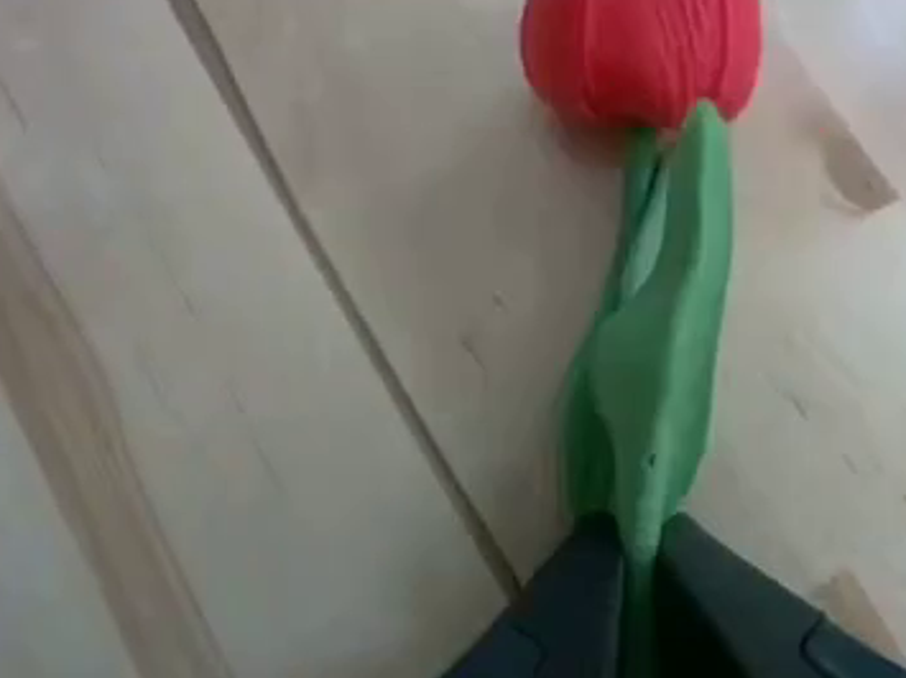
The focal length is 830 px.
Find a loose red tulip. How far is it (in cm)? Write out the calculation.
Location: (641, 26)
Opposite edges: (521, 48), (761, 48)
Size in the image = 761 - 521 = 240 px
Physical size ~ 3.4 cm
Depth = focal length * physical size / size in the image = 830 * 3.4 / 240 = 11.8 cm
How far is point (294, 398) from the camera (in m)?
0.12
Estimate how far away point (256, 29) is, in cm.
13.2
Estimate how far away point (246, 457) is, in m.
0.11
